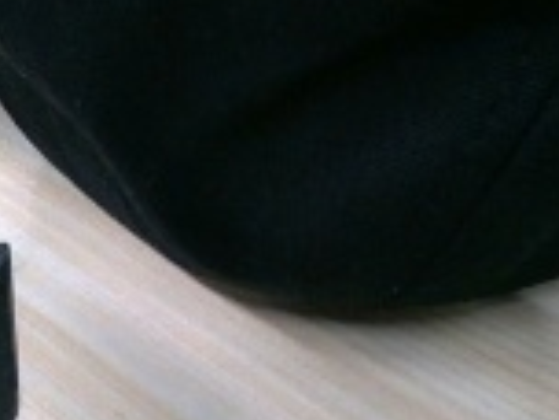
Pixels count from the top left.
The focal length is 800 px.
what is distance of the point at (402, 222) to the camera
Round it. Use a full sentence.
The point at (402, 222) appears at a camera distance of 0.12m.
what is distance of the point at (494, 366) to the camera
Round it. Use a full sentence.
The point at (494, 366) appears at a camera distance of 0.14m.
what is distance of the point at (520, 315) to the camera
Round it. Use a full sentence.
The point at (520, 315) appears at a camera distance of 0.15m.
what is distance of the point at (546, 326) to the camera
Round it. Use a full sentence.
The point at (546, 326) appears at a camera distance of 0.15m.
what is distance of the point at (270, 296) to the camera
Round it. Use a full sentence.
The point at (270, 296) appears at a camera distance of 0.16m.
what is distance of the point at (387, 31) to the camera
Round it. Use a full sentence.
The point at (387, 31) appears at a camera distance of 0.10m.
